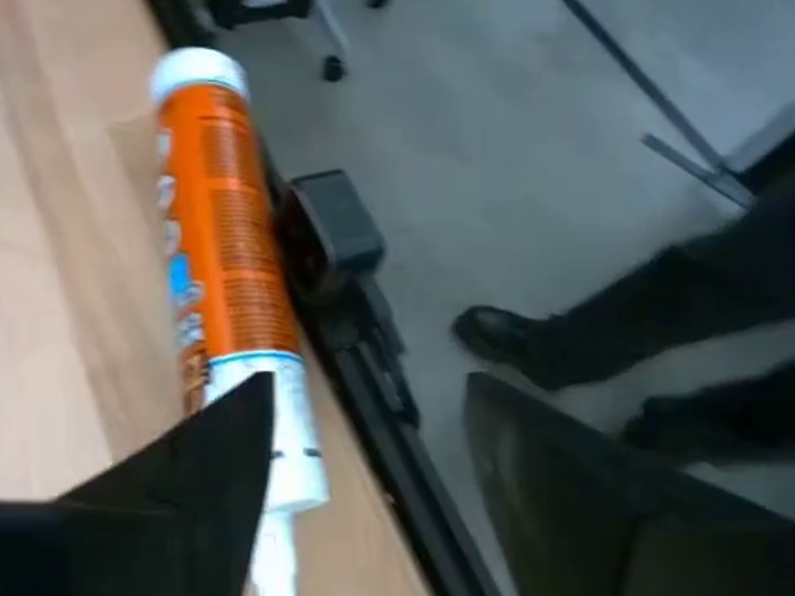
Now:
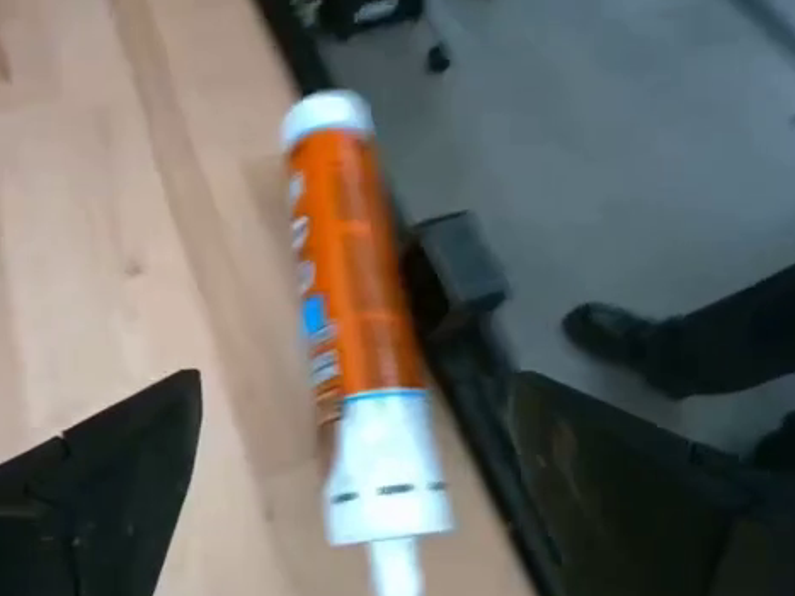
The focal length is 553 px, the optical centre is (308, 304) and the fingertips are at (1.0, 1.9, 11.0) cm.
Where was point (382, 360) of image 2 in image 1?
[252, 321]
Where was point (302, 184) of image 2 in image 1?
[170, 142]
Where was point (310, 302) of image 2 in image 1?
[175, 263]
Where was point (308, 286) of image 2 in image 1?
[174, 249]
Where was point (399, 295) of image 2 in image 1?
[274, 257]
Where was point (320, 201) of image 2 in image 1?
[189, 157]
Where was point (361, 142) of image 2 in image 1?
[235, 100]
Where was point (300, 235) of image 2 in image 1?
[166, 195]
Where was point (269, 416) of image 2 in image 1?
[135, 396]
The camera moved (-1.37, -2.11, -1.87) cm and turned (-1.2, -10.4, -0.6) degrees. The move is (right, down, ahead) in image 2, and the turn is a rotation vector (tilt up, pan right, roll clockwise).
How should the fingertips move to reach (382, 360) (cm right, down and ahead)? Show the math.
Match in image 1: (252, 321)
Lens distortion: small
Corrected for the turn = (252, 321) rotated by (1.2, 10.4, 0.6) degrees = (353, 309)
Shift in y = 309 - 360 = -51 px
Pixels from centre = 309 - 304 = 5 px
Depth = (focal length · move down - pixels from centre · move ahead) / shift = (553 · (-2.11) - 5 · (-1.87)) / (-51) = (-1166.83 - (-9.35)) / (-51) = -1157.48 / (-51) = 22.7 cm
Right of the camera = (x - centre x) · depth / focal length = (382 - 308) · 22.7 / 553 = 3.0 cm
Down from the camera = (y - centre y) · depth / focal length = (360 - 304) · 22.7 / 553 = 2.3 cm
Offset = (right, down, depth) - fingertips = (3.0, 2.3, 22.7) - (1.0, 1.9, 11.0) = (2.0, 0.4, 11.7) cm
Would the fingertips close on that exact spot? no
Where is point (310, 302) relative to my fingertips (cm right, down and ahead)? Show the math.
Match in image 1: (175, 263)
Lens distortion: small
Corrected for the turn = (175, 263) rotated by (1.2, 10.4, 0.6) degrees = (278, 252)
Shift in y = 252 - 302 = -50 px
Pixels from centre = 252 - 304 = -52 px
Depth = (focal length · move down - pixels from centre · move ahead) / shift = (553 · (-2.11) - (-52) · (-1.87)) / (-50) = (-1166.83 - 97.24) / (-50) = -1264.07 / (-50) = 25.3 cm
Right of the camera = (x - centre x) · depth / focal length = (310 - 308) · 25.3 / 553 = 0.1 cm
Down from the camera = (y - centre y) · depth / focal length = (302 - 304) · 25.3 / 553 = -0.1 cm
Offset = (right, down, depth) - fingertips = (0.1, -0.1, 25.3) - (1.0, 1.9, 11.0) = (-0.9, -2.0, 14.3) cm
Would the fingertips close on that exact spot? no
